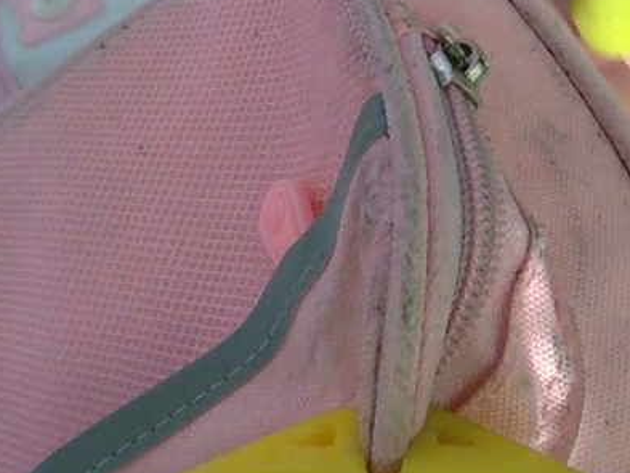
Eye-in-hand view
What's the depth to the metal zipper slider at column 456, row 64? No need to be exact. Approx. 10 cm
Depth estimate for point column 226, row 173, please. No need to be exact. Approx. 14 cm
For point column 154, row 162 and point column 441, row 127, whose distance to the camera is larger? Point column 154, row 162
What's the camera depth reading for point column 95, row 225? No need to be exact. Approx. 15 cm
